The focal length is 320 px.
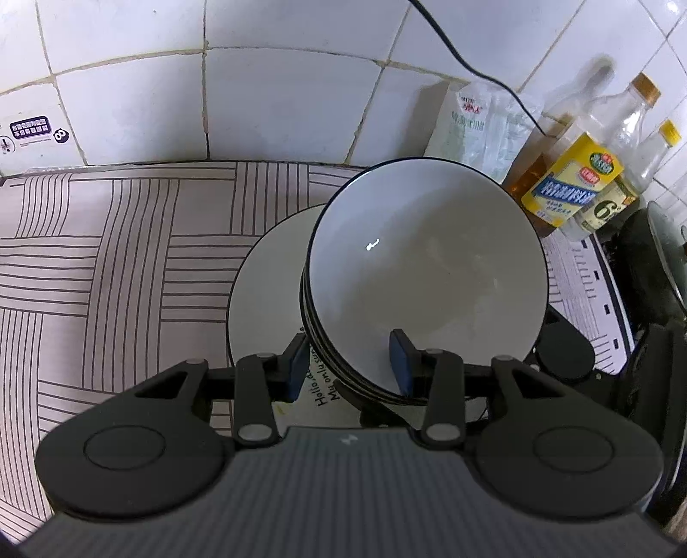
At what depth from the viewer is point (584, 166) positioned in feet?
0.903

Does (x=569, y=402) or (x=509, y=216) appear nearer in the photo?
(x=569, y=402)

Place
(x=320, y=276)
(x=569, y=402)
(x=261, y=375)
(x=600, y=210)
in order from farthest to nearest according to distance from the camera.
(x=600, y=210) > (x=320, y=276) > (x=261, y=375) > (x=569, y=402)

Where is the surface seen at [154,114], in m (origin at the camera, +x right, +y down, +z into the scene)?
(-0.181, -0.147, 0.239)

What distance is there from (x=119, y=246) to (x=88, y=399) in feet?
0.455

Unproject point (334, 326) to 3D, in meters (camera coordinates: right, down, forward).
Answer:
(-0.005, 0.025, 0.140)

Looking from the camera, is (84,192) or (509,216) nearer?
(509,216)

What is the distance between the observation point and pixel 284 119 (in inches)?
11.18

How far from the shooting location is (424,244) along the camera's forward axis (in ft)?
0.595

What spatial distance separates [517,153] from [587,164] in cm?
9.0

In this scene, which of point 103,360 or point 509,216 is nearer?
point 509,216

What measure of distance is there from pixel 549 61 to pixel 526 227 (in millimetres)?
232

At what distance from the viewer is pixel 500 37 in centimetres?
21.1

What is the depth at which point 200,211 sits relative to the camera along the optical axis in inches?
10.82

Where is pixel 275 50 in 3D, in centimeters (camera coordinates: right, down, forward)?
(-5.8, -17.9, 21.3)

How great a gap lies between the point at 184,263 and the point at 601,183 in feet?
1.481

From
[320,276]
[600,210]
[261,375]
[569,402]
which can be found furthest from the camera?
[600,210]

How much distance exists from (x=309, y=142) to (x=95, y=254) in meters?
0.242

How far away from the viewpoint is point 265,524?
0.037m

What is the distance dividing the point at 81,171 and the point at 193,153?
140mm

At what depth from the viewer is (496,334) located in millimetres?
160

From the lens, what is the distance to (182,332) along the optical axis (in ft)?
0.746

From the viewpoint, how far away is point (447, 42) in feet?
0.714
